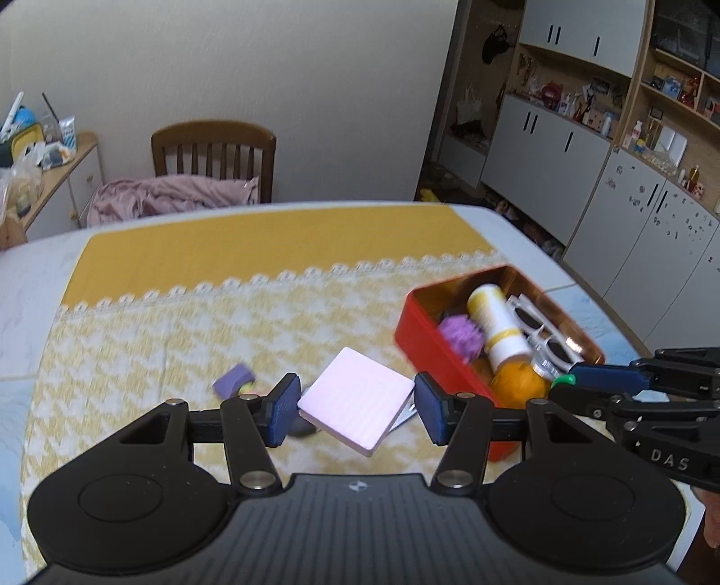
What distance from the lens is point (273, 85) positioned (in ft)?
3.07

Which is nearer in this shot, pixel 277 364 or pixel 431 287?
pixel 277 364

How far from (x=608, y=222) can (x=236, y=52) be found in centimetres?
208.8

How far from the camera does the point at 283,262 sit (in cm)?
44.2

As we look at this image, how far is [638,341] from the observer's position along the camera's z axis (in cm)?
148.8

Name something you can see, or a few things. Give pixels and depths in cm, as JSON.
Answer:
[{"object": "red tin", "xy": [432, 356], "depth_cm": 30.8}, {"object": "flat pink square block", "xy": [356, 401], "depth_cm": 14.6}]

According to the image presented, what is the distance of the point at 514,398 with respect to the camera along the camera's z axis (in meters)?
0.27

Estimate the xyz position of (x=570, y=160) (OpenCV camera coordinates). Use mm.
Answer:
(1392, -906, 1731)

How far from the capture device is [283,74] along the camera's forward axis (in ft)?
3.02

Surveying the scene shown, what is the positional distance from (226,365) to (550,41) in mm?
2649

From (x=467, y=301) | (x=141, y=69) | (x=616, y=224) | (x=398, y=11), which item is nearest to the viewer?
(x=467, y=301)

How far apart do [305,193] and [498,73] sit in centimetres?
239.2

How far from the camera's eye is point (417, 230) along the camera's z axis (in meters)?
0.56

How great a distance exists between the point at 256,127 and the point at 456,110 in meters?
2.48

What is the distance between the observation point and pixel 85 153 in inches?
26.89

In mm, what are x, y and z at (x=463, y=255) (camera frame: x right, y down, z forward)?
(172, -72, 523)

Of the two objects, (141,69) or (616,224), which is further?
(616,224)

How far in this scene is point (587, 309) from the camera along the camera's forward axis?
0.48 m
